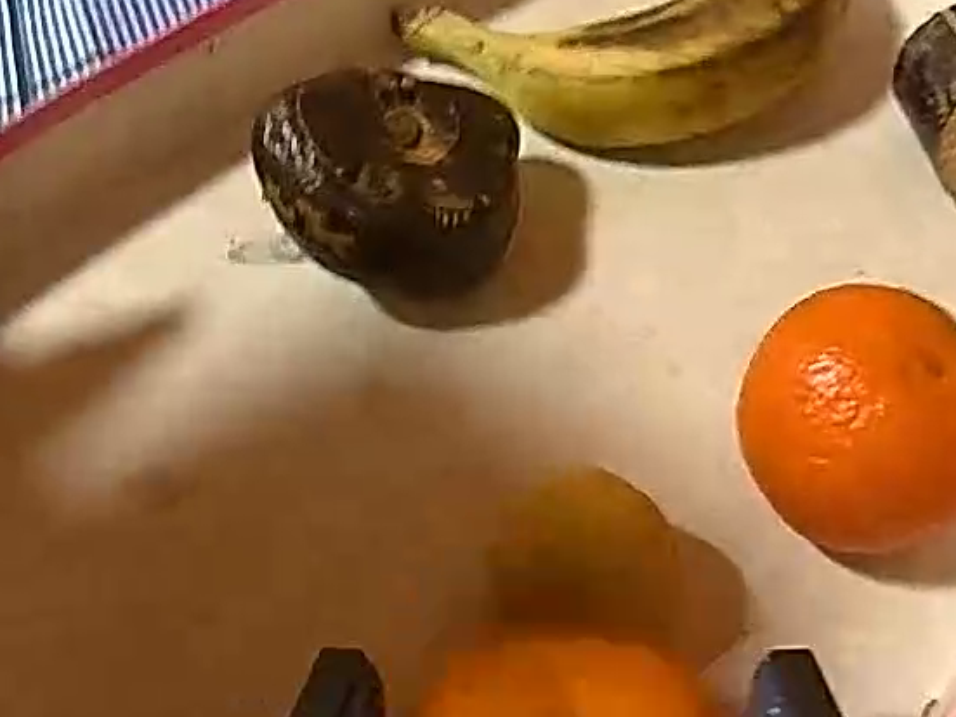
Going by the image alone, is the dark brown fruit near column 389, row 179 on the right or the left of the spotted banana?
1) left
2) right
=> 1)
Does the width of the dark brown fruit near column 389, row 179 exceed 3 inches?
1) Yes
2) No
=> 2)
which direction does the dark brown fruit near column 389, row 179 need to be dragged to reach the small yellow-green fruit near column 589, row 544, right or left?
1) right
2) left
=> 1)
For moving the small yellow-green fruit near column 589, row 544 to the dark brown fruit near column 389, row 179, state the direction in the image: up or down.
1) down
2) up
=> 2)
On the screen, to get to the spotted banana, which vertical direction does the dark brown fruit near column 389, row 179 need to take?
1) up
2) down
=> 1)
